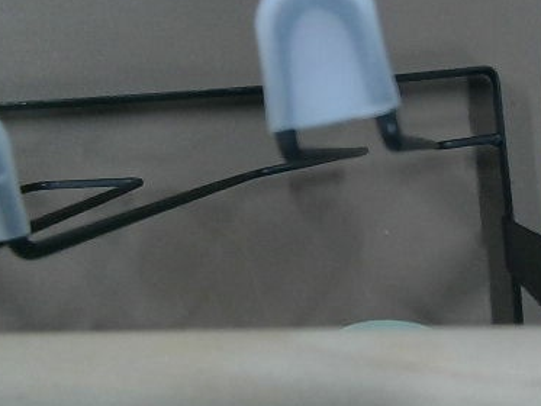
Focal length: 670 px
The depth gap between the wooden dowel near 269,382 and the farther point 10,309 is 20.5cm.
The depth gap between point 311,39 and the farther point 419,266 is 15.1cm.
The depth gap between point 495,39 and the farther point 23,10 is 3.9cm.
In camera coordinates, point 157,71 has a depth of 27.6cm.
